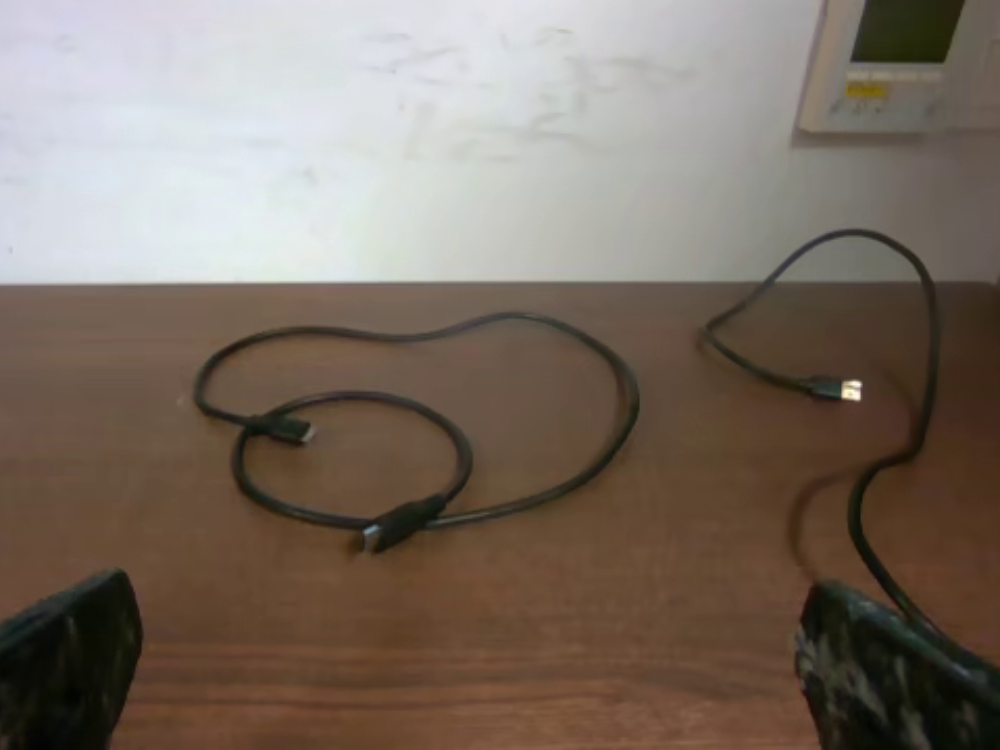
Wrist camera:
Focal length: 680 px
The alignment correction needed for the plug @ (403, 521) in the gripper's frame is 3.7 centimetres left and 13.8 centimetres down.
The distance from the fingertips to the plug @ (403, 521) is 25.0 centimetres.
